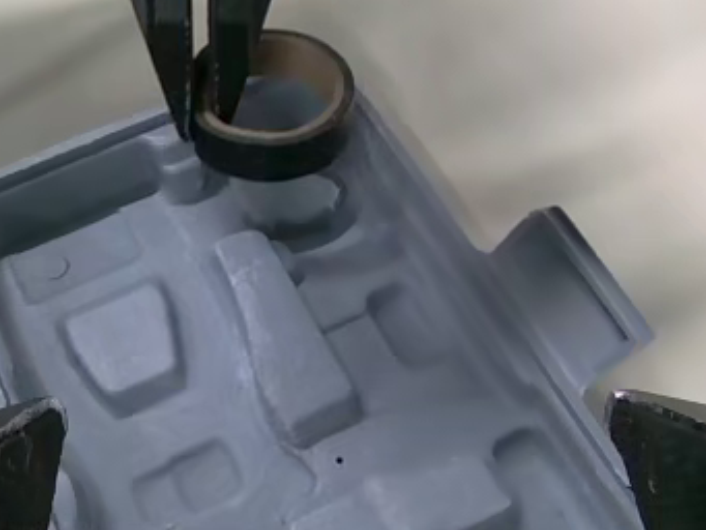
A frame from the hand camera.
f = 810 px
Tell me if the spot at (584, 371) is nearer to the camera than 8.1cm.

Nope.

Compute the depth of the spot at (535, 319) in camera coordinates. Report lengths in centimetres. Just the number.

19.5

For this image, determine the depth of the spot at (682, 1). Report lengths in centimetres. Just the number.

28.1

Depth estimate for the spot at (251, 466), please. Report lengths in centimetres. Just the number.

18.5

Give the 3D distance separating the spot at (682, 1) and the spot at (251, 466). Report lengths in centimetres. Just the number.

20.6

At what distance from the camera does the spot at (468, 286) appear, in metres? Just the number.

0.205

